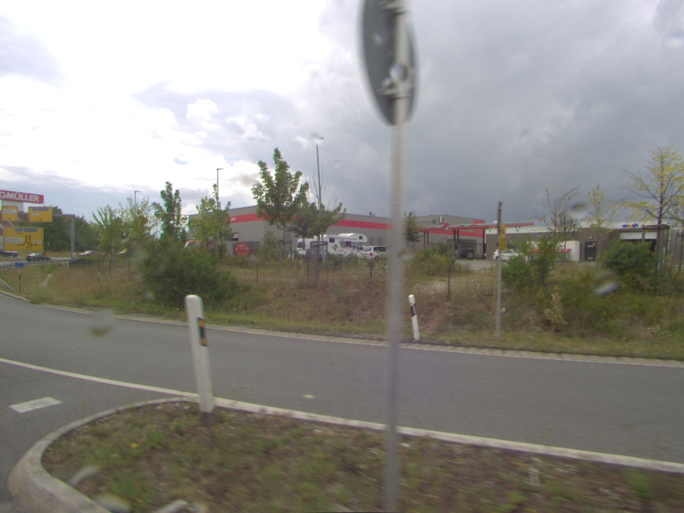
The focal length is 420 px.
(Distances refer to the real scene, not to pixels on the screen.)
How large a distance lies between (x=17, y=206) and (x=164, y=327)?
213 feet

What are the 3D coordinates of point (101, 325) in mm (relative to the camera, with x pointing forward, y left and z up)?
(12278, 6946, -1921)

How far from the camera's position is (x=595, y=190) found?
931 inches

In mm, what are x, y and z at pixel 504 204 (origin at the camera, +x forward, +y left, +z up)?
(9836, -3837, 1166)

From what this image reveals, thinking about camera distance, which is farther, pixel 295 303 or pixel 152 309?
pixel 152 309

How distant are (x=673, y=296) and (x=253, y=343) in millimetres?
11899

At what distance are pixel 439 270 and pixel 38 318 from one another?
15.7 metres

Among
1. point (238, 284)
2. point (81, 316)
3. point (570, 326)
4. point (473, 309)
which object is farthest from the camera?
point (238, 284)

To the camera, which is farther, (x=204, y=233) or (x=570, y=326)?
(x=204, y=233)

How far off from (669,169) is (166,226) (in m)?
31.6

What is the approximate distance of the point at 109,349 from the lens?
27.9 feet

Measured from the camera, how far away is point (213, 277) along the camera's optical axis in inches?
690

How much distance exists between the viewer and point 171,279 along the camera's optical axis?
1779cm

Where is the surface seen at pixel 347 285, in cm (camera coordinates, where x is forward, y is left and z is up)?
(1731, -22, -115)

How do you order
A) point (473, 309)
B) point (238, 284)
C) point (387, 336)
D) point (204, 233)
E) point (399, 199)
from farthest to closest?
point (204, 233)
point (238, 284)
point (473, 309)
point (387, 336)
point (399, 199)

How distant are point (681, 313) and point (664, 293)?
2.95 feet

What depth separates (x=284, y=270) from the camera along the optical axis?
854 inches

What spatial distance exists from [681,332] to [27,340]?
14.8 m

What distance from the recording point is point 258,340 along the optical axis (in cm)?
996

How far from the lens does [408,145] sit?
7.78 feet

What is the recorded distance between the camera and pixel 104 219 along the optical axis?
115ft

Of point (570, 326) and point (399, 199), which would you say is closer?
point (399, 199)

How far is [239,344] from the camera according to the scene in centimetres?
921
